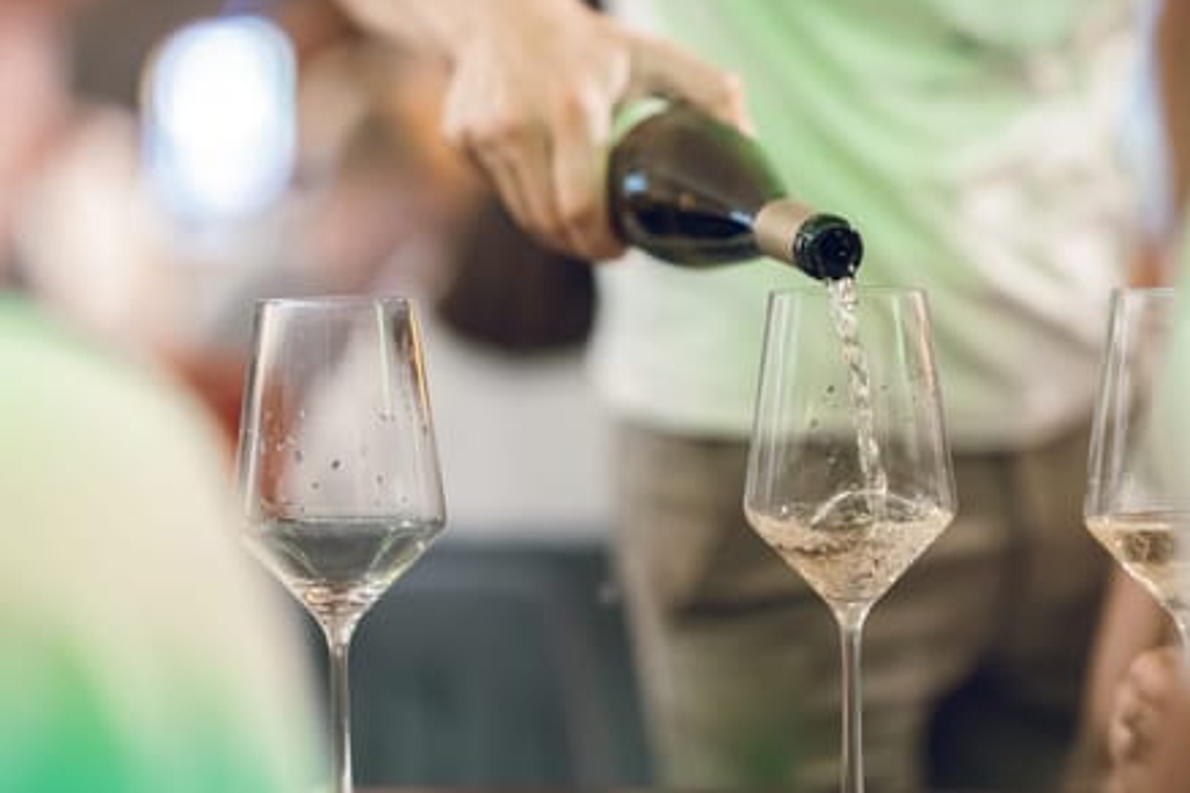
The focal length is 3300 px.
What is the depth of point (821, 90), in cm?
161.8
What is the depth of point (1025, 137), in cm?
164.3
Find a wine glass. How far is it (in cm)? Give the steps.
Position in the image: (1134, 457)
Opposite edges: (1123, 289), (1185, 644)
Size in the image = sqrt((1185 - 1123)**2 + (644 - 289)**2) = 360 px
Real size ~ 13.7 cm
Distance = focal length * real size / size in the image = 3300 * 13.7 / 360 = 125.6 cm
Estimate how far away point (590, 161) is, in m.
1.389
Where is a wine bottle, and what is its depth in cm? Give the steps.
Position in the image: (715, 199)
Opposite edges: (609, 150), (859, 262)
Size in the image = sqrt((859 - 609)**2 + (262 - 150)**2) = 274 px
Real size ~ 11.4 cm
Distance = focal length * real size / size in the image = 3300 * 11.4 / 274 = 137.3 cm
